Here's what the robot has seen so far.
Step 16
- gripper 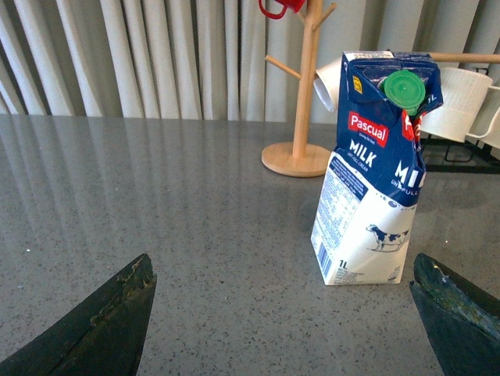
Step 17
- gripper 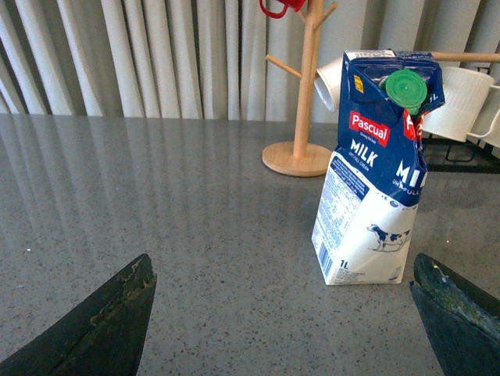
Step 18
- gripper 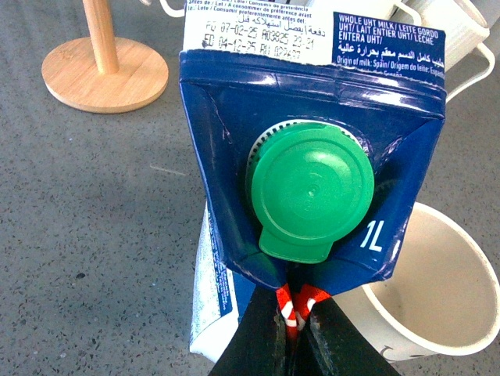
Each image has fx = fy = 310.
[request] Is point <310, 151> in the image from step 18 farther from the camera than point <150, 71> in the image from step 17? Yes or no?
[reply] no
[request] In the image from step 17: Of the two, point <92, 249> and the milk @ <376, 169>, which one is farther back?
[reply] point <92, 249>
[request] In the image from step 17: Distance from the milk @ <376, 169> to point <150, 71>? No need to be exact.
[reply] 606 mm
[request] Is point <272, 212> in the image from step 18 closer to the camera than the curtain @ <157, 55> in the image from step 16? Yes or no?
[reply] yes
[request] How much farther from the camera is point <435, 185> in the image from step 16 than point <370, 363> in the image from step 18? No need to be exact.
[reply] 429 mm
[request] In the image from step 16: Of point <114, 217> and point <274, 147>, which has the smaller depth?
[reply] point <114, 217>
